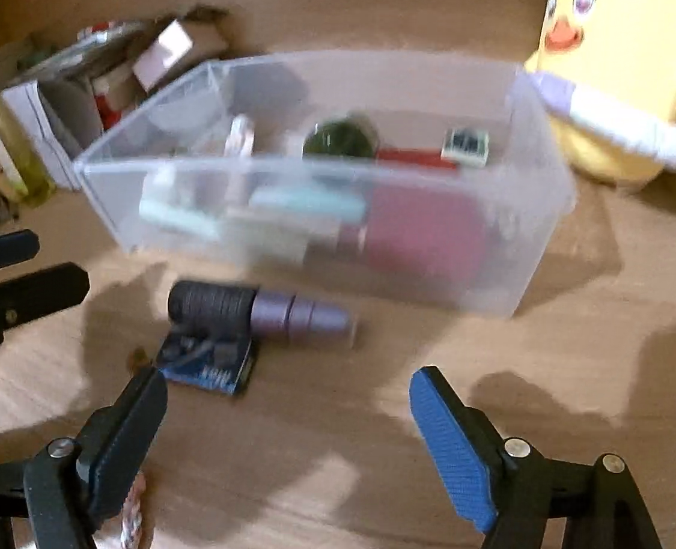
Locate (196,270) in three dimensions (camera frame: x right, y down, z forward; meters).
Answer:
(-0.085, -0.002, 0.212)

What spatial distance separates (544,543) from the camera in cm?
9.8

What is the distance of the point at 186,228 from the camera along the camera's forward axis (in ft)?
0.646

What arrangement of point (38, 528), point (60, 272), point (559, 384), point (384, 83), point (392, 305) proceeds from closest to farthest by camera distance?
point (38, 528)
point (60, 272)
point (559, 384)
point (392, 305)
point (384, 83)

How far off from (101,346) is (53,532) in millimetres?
168

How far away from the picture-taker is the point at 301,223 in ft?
0.538

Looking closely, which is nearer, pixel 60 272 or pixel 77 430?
pixel 60 272

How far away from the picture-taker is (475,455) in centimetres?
7.3

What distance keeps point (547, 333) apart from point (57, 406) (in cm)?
26.0

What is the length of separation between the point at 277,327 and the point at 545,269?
14.7cm

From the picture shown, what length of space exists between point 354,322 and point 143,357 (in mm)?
111

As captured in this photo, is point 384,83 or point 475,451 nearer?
point 475,451

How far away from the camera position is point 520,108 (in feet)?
0.682

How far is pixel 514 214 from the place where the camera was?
121 mm

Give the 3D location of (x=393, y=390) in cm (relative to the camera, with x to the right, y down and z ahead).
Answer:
(2.5, 4.9, 15.1)

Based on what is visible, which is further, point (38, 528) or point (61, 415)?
point (61, 415)

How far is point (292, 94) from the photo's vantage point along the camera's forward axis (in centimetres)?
27.3

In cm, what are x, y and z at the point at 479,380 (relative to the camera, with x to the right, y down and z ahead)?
(6.3, 4.5, 14.9)

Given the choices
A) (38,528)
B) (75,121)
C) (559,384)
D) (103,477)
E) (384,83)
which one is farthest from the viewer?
(75,121)

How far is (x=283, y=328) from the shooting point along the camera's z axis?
159 mm

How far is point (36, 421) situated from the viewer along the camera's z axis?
146 millimetres

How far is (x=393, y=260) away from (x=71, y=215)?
1.010 ft

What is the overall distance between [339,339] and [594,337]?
130 mm
